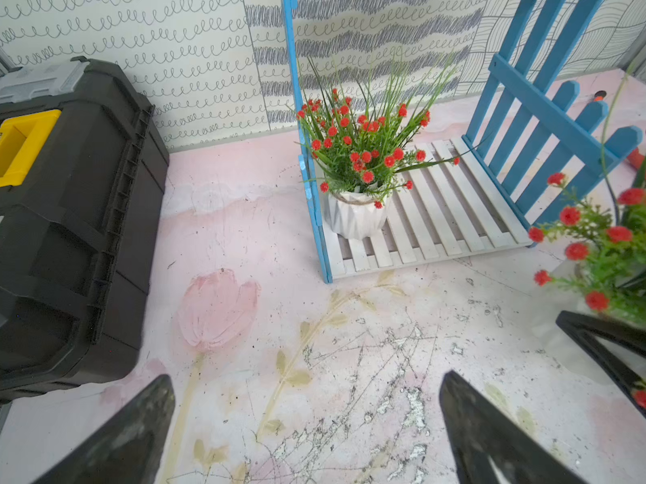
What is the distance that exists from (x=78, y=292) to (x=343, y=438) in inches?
11.63

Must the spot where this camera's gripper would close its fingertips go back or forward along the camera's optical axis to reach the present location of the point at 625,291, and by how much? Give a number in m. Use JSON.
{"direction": "forward", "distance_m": 0.075}

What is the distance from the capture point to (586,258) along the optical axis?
176 millimetres

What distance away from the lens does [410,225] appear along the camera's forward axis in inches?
15.84

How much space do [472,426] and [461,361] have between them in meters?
0.27

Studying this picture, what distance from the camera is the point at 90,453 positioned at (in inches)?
2.39

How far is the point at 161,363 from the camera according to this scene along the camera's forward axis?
0.33 meters

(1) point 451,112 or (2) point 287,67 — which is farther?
(1) point 451,112

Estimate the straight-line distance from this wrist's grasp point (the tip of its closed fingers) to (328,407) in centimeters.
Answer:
23.2

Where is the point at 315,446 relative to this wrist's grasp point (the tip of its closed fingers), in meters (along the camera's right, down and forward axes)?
(-0.003, 0.145, 0.183)

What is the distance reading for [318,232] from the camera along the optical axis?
0.28 meters

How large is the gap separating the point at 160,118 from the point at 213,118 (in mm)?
102

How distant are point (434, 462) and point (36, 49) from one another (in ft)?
2.45

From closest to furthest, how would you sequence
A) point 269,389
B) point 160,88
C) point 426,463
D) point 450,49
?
point 426,463 → point 269,389 → point 160,88 → point 450,49

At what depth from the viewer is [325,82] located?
20.61 inches

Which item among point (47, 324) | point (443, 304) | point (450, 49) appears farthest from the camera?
point (450, 49)

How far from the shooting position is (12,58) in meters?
0.39

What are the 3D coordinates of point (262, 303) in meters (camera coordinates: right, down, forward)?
(-0.082, 0.076, 0.361)

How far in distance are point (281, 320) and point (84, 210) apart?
9.79 inches

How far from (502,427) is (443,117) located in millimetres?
578

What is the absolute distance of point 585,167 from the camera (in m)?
0.30

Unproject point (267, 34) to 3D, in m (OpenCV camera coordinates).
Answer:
(-0.094, -0.327, 0.443)

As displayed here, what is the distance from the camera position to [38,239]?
0.22 m

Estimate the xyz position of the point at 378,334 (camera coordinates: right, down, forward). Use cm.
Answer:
(6.6, 10.4, 33.4)

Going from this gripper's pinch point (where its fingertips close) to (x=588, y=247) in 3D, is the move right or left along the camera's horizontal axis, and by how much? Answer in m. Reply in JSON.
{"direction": "right", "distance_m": 0.170}

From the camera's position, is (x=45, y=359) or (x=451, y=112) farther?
(x=451, y=112)

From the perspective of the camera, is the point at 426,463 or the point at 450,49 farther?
the point at 450,49
